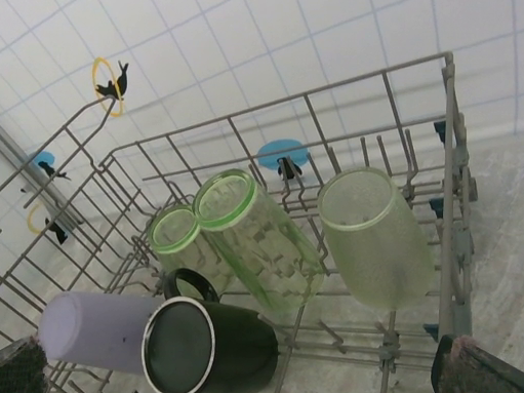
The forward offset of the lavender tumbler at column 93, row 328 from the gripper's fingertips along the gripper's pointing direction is twenty-one centimetres.
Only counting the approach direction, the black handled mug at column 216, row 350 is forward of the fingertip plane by fifteen centimetres.
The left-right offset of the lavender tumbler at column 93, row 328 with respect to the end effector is thirteen centimetres left.
